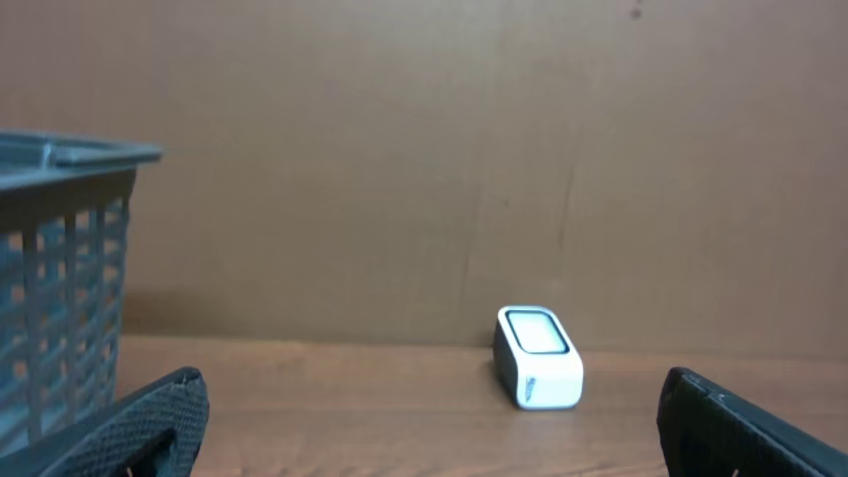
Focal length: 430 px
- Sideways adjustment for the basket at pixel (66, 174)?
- About 18.6 centimetres left, I think.
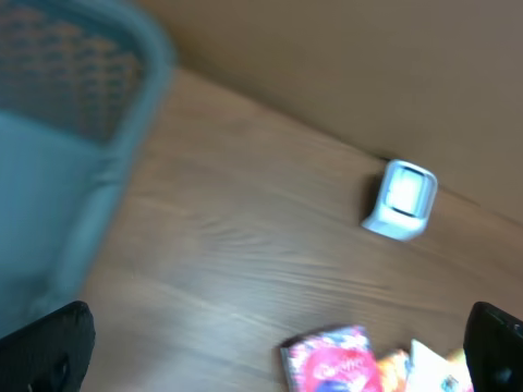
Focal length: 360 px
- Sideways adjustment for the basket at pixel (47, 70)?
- About 25.8 centimetres left, I think.
